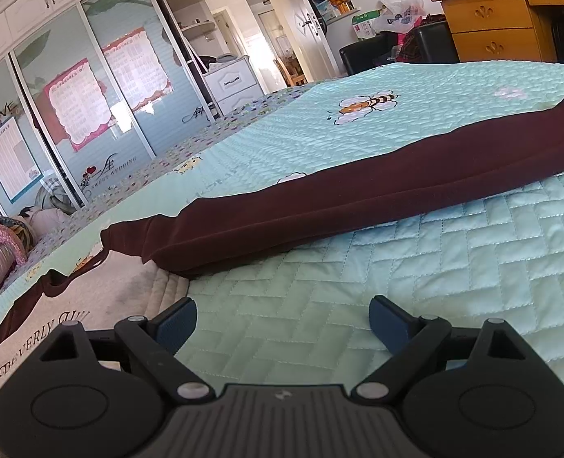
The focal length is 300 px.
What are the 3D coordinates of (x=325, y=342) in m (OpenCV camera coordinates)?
(0.020, 0.052, 0.133)

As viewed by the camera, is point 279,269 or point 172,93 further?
point 172,93

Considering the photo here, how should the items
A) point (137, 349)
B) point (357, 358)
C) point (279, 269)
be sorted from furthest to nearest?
point (279, 269) > point (357, 358) > point (137, 349)

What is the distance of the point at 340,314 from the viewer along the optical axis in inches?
5.62

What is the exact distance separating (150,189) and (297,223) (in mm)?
637

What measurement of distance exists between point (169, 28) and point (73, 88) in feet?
2.885

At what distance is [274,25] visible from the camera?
2907 mm

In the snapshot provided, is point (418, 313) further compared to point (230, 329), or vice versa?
point (230, 329)

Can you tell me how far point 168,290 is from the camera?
0.219 m

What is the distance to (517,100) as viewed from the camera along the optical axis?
259 millimetres

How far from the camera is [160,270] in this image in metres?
0.232

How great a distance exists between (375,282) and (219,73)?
2387 millimetres

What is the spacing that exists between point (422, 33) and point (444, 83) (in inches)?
33.69

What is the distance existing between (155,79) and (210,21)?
82.1 cm

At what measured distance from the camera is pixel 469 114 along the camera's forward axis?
277 mm

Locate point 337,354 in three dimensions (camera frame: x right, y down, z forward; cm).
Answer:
(2.4, 5.5, 12.4)

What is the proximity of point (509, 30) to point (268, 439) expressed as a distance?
1284 mm

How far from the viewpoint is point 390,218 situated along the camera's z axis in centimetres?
17.3

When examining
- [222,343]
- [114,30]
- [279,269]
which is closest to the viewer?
[222,343]

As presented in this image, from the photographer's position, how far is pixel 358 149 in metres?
0.323

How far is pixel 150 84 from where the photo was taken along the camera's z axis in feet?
6.549

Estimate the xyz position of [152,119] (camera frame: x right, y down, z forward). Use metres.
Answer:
(-0.994, -0.841, 2.090)

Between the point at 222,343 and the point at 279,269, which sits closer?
the point at 222,343
